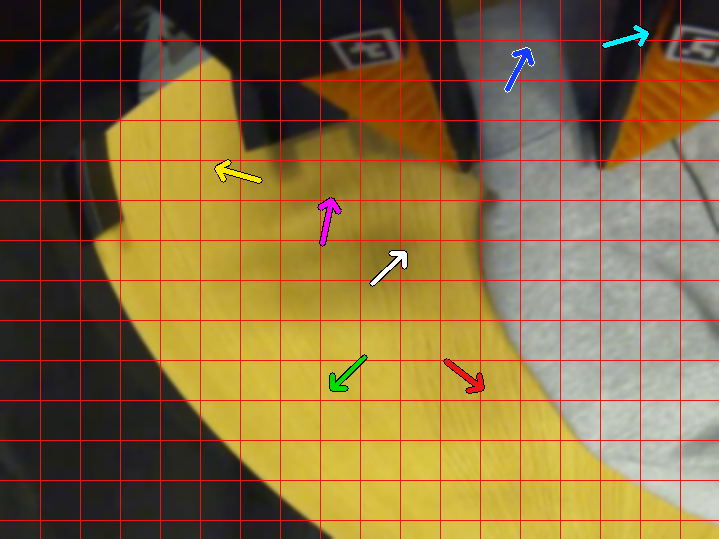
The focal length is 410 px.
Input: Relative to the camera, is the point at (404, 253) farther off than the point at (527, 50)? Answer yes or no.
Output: yes
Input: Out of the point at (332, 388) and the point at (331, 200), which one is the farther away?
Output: point at (332, 388)
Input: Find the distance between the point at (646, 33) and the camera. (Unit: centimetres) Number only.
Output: 5.8
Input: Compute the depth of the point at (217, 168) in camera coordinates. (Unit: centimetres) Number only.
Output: 19.9
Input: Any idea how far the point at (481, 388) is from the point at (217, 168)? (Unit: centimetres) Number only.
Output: 20.4
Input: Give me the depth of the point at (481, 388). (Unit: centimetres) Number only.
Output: 21.4
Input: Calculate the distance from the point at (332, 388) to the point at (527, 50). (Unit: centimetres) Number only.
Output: 22.9
